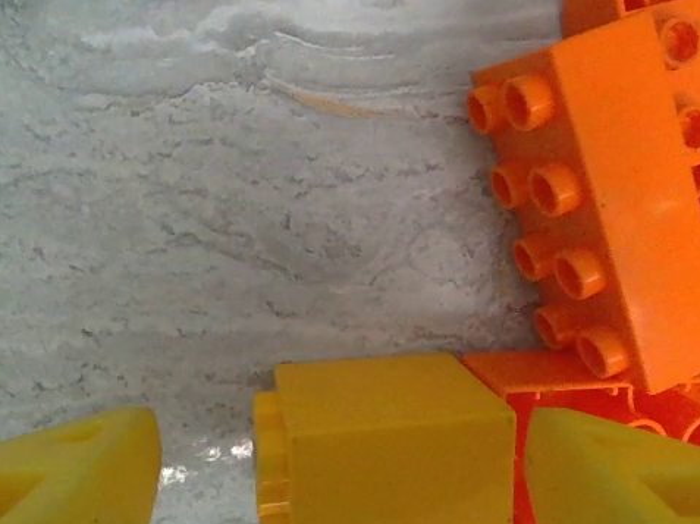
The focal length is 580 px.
1. To move the yellow brick near (386, 460) onto the spot of the orange brick near (614, 216) by the shortest path, which way does it go in the image, right or left?
Right.
2. Once the picture is given a quarter turn to the left, is the orange brick near (614, 216) positioned lower or higher than the yellow brick near (386, 460)?
Higher.
3. A horizontal line sweeps down the photo from the top edge. Which of the orange brick near (614, 216) or the yellow brick near (386, 460) does it touch first?
The orange brick.
